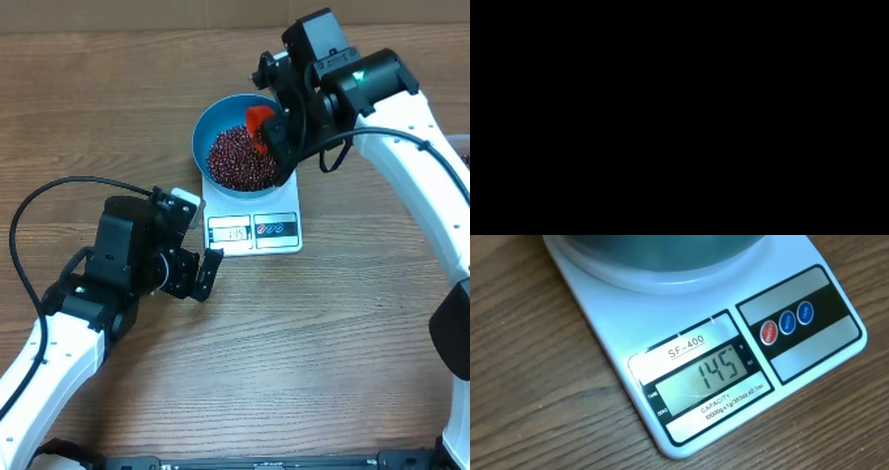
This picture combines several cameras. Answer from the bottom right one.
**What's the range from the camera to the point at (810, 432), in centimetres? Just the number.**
21.3

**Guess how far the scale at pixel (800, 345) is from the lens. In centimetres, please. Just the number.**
21.5

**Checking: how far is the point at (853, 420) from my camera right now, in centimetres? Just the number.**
21.9

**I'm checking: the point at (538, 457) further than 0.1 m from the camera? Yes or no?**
Yes

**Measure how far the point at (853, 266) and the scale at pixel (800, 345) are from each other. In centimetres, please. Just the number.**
9.3

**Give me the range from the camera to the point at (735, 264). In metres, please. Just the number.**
0.216

